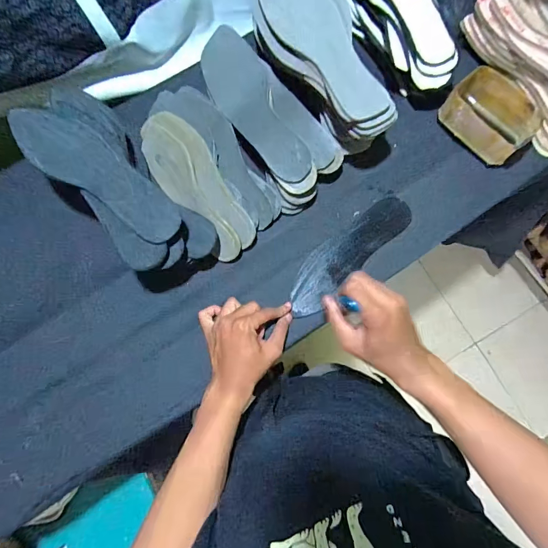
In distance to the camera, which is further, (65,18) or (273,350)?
(65,18)

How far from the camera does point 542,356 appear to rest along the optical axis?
134.6cm

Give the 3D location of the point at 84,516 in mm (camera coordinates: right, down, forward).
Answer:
(-389, 497, 729)

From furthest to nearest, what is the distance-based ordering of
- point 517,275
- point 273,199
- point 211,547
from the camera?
point 517,275 > point 273,199 > point 211,547

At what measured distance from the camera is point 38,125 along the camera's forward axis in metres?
0.445

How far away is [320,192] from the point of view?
0.549 metres

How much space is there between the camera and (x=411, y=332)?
0.392 meters

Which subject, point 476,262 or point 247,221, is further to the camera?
point 476,262

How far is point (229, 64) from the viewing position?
1.675 ft

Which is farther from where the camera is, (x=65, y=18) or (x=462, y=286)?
(x=462, y=286)

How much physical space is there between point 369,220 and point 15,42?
0.606 meters

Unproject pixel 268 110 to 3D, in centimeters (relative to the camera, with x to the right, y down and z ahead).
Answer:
(-0.7, -23.2, 50.1)

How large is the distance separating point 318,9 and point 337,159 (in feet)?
0.636

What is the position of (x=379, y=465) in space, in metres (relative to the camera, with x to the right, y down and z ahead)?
(0.094, 0.172, 0.317)

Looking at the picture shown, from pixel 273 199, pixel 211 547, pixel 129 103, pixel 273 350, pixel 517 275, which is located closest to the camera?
pixel 211 547

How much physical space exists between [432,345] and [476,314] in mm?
206

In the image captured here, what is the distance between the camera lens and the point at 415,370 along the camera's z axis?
1.265ft

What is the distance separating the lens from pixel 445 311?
1423mm

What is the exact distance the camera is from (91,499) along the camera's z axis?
2.428ft

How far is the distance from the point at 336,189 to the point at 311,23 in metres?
0.224

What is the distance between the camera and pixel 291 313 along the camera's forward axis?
1.686ft

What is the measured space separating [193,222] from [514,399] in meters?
1.474

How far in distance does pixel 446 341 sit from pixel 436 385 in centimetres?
117.3
